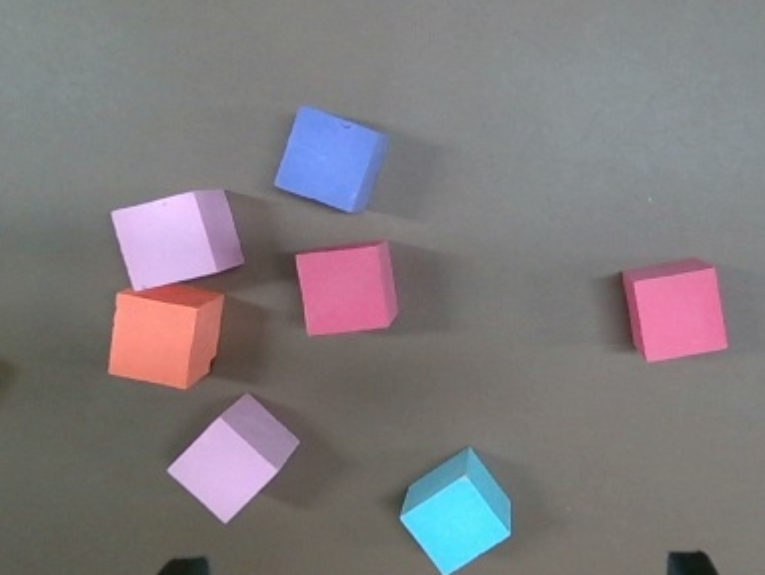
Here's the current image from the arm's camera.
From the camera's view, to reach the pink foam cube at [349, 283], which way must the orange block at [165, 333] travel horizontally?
right

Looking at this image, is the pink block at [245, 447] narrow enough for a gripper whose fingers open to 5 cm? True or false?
false

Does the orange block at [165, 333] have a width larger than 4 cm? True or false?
true

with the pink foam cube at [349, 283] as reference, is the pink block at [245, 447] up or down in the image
down

